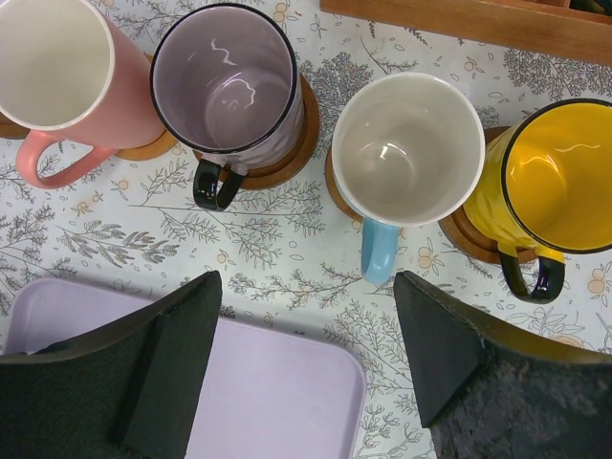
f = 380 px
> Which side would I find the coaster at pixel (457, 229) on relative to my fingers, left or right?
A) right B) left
A
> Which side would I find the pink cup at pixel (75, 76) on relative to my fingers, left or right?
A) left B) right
A
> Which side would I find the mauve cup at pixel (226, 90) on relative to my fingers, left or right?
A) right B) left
B
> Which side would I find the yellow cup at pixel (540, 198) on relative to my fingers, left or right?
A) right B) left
A
